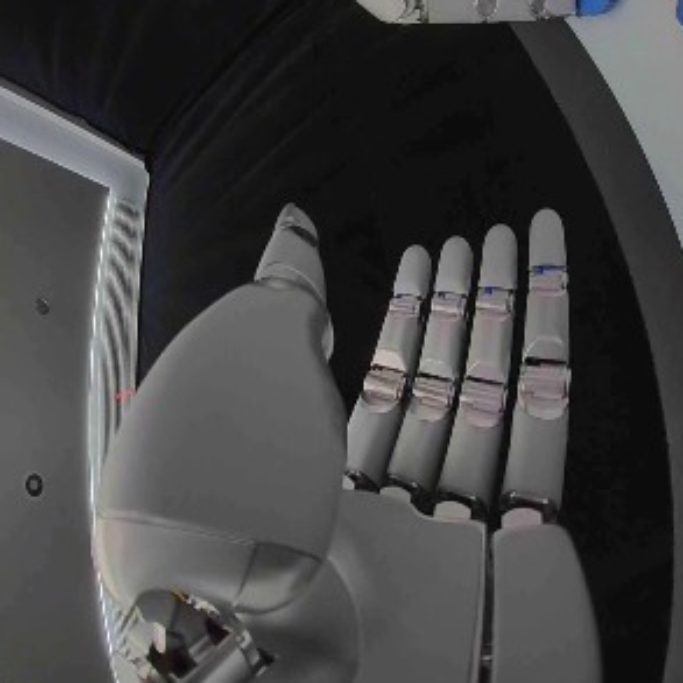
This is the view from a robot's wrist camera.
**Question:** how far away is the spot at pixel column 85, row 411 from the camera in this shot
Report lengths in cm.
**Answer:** I'd say 120.4 centimeters.

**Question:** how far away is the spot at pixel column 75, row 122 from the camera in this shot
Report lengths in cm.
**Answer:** I'd say 126.4 centimeters.

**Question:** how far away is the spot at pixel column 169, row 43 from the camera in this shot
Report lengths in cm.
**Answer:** I'd say 107.0 centimeters.

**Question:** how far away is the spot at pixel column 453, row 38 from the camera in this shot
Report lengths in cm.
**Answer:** I'd say 57.3 centimeters.

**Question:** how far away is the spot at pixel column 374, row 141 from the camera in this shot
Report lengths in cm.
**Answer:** I'd say 67.9 centimeters.

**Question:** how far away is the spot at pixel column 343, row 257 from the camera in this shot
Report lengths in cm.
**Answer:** I'd say 69.9 centimeters.

